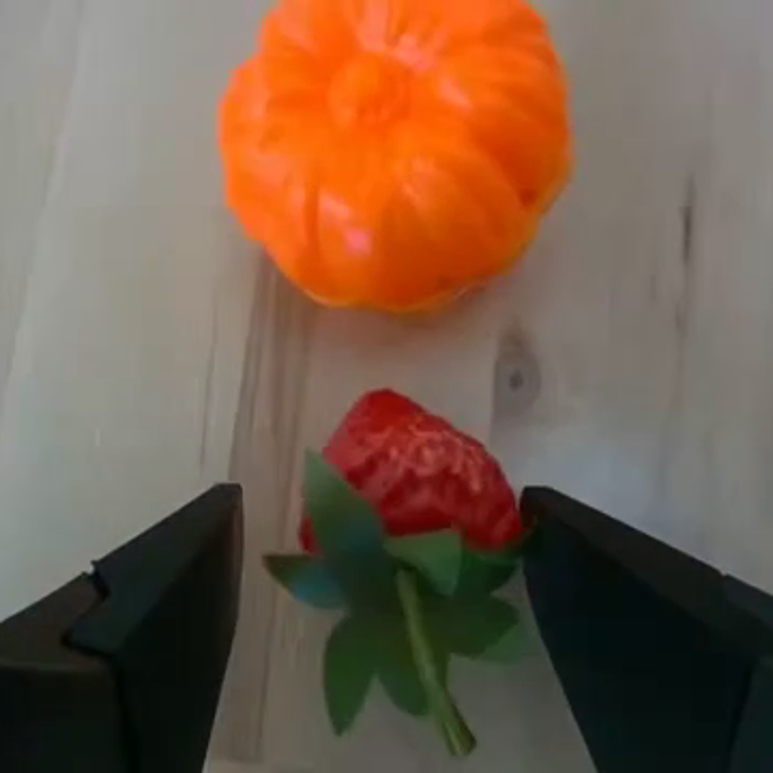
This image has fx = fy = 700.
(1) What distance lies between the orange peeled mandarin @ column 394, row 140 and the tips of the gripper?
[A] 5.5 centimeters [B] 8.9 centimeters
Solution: [A] 5.5 centimeters
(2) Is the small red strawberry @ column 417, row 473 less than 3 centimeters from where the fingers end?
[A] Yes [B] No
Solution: [A] Yes
